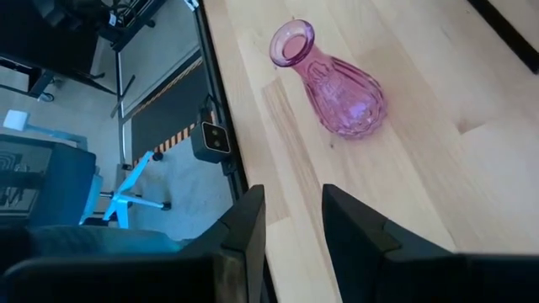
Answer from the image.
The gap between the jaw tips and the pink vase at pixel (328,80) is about 138 mm.
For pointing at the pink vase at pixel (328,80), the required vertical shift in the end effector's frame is up.
